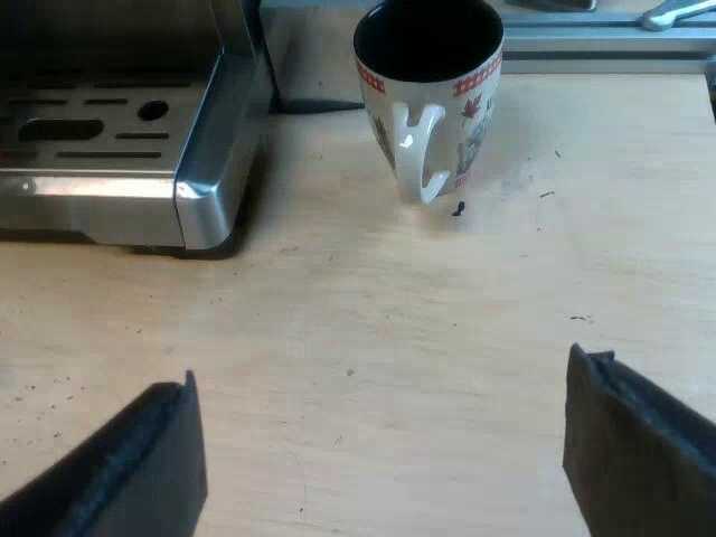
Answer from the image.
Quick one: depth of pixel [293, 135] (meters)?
0.508 meters
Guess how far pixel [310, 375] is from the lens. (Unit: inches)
15.0 inches
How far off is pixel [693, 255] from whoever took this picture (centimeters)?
40.4 centimeters
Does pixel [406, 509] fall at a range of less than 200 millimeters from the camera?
no
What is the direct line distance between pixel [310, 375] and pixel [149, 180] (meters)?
0.146 meters
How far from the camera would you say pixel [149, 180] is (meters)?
0.396 meters
